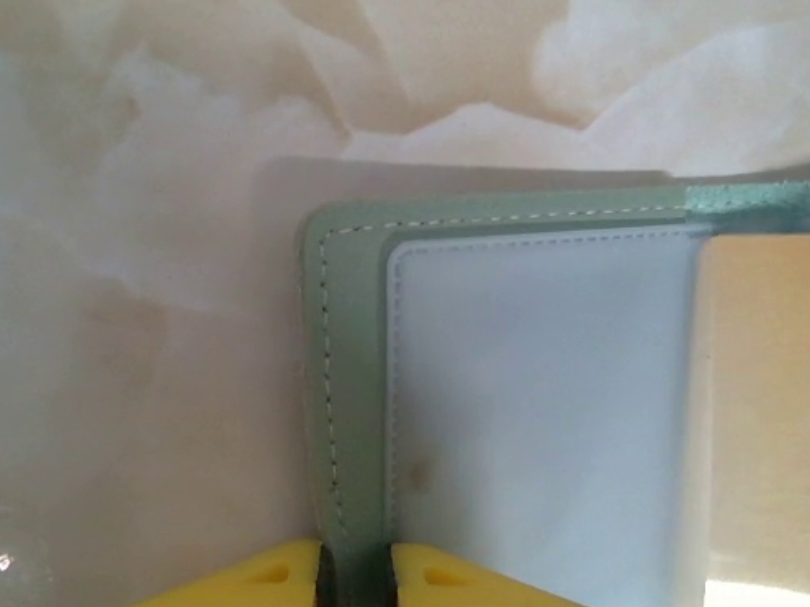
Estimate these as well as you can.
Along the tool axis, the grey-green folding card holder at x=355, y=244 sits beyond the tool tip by 0.6 inches.
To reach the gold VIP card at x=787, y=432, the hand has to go right.
